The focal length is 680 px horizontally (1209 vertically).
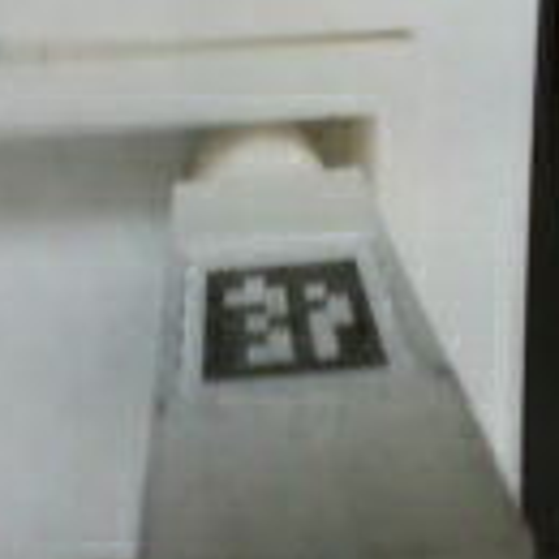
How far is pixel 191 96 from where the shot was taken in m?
0.111

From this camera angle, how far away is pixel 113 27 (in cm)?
10.8

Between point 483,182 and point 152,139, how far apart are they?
0.213ft

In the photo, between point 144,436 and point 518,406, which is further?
point 144,436

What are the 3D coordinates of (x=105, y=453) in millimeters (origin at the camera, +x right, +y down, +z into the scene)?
(-38, 22, 149)

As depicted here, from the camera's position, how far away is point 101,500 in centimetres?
15.0

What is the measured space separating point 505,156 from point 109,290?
8.0cm

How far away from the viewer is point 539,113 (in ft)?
0.476

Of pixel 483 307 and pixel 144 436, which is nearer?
pixel 483 307

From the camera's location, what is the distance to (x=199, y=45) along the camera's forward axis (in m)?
0.110

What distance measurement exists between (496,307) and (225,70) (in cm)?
5.2

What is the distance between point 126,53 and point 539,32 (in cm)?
8.6

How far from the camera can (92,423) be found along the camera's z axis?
14.7 cm

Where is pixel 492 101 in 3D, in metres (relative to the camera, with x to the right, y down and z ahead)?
(0.036, -0.017, 0.114)

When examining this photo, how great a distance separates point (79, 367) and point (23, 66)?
4.8cm

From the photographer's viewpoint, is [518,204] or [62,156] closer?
[518,204]

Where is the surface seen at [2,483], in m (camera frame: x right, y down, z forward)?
(-0.061, 0.025, 0.148)

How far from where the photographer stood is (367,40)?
0.366 ft

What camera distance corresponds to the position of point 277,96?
11.2 cm

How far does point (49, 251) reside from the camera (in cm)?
14.1
